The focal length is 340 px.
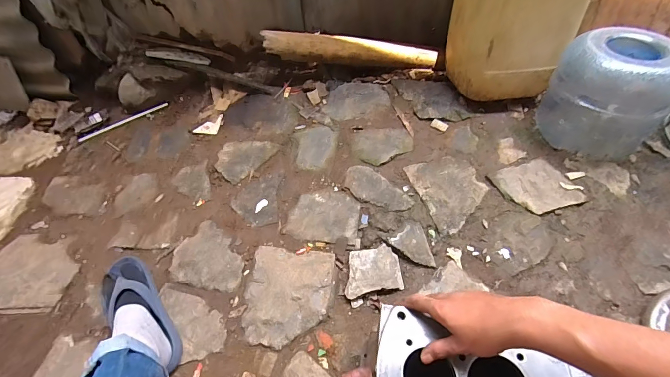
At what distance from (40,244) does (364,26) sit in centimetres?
106.1

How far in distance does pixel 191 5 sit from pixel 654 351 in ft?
3.92

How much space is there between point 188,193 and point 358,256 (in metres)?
0.46

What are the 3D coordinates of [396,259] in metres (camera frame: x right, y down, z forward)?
(0.134, 0.155, 0.750)

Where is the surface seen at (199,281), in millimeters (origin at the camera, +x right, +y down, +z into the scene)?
(-291, 199, 740)

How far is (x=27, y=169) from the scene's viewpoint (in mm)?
972

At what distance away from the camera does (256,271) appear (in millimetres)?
743

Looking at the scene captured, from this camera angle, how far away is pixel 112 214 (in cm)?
84.7

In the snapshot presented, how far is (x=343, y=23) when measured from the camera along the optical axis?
1080 millimetres

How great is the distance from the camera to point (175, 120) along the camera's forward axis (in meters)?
1.02

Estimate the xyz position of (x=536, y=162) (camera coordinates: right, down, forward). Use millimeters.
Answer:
(518, -66, 886)

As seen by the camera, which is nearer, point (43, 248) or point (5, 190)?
point (43, 248)

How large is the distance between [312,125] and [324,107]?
0.08 meters

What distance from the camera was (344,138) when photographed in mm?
959

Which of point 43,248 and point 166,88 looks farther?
point 166,88

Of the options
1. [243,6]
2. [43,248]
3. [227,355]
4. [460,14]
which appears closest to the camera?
[227,355]

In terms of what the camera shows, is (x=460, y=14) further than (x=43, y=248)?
Yes

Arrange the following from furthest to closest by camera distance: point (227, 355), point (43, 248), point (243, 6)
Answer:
1. point (243, 6)
2. point (43, 248)
3. point (227, 355)

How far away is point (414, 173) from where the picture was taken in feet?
2.85

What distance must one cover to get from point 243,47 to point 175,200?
55.7cm

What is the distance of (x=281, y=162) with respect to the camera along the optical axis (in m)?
0.92

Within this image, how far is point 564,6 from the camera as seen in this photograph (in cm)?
80.9

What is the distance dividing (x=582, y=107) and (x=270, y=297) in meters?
0.85
